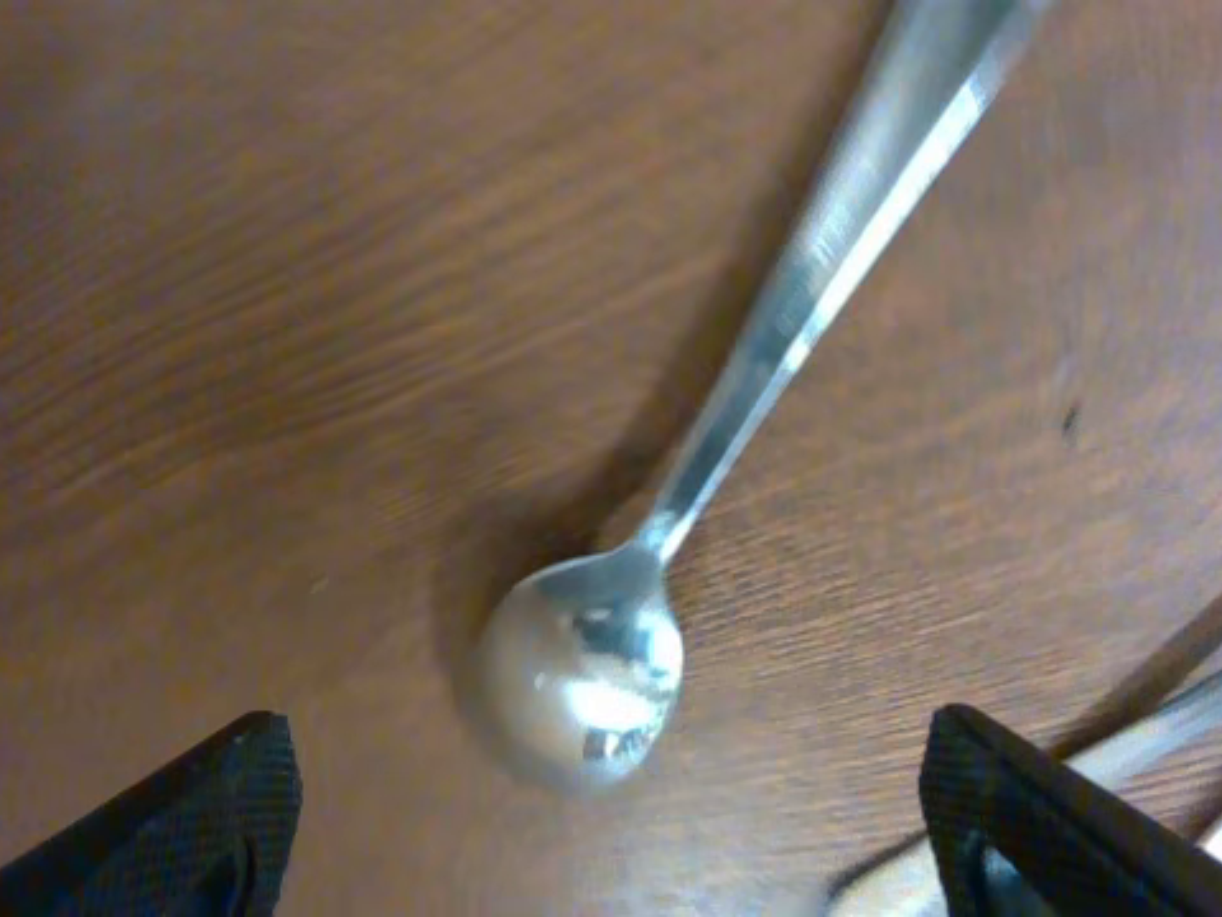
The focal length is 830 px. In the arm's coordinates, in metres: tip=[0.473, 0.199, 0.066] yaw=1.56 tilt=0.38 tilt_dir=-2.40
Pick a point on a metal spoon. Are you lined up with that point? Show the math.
Metal spoon: at (581, 638)
Spot straight below the gripper: (707, 566)
Offset right in the picture ≈ -0.020 m
Offset up in the picture ≈ -0.010 m
Picture right, in the arm's axes = (cos(yaw), sin(yaw)) = (cos(1.56), sin(1.56)) = (0.011, 1.000)
Picture up, in the arm's axes = (-sin(yaw), cos(yaw)) = (-1.000, 0.011)
Move = offset right × picture right + offset up × picture up = -0.020 × (0.011, 1.000) + (-0.010) × (-1.000, 0.011) = (0.010, -0.020) m
Target = tip + move = (0.473, 0.199) + (0.010, -0.020) = (0.483, 0.179) m
Length of the move = √(0.010² + (-0.020)²) = 0.022 m
Lined up (within 0.02 m)? 0.022 ≥ 0.02, so no
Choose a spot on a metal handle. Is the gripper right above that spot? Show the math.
Metal handle: at (950, 47)
Spot straight below the gripper: (707, 566)
Offset right in the picture ≈ 0.039 m
Offset up in the picture ≈ 0.094 m
Picture right, in the arm's axes = (cos(yaw), sin(yaw)) = (cos(1.56), sin(1.56)) = (0.011, 1.000)
Picture up, in the arm's axes = (-sin(yaw), cos(yaw)) = (-1.000, 0.011)
Move = offset right × picture right + offset up × picture up = 0.039 × (0.011, 1.000) + 0.094 × (-1.000, 0.011) = (-0.094, 0.040) m
Target = tip + move = (0.473, 0.199) + (-0.094, 0.040) = (0.379, 0.239) m
Length of the move = √((-0.094)² + 0.040²) = 0.102 m
Lined up (within 0.02 m)? 0.102 ≥ 0.02, so no
